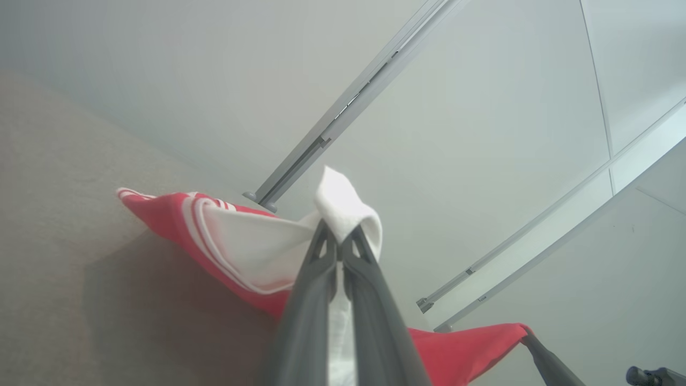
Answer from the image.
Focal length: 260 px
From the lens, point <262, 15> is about 52.8 cm away.
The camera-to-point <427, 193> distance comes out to 92.5 cm.
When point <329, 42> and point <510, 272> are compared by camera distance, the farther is point <510, 272>.
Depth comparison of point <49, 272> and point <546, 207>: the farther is point <546, 207>.
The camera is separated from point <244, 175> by 70.5 cm.
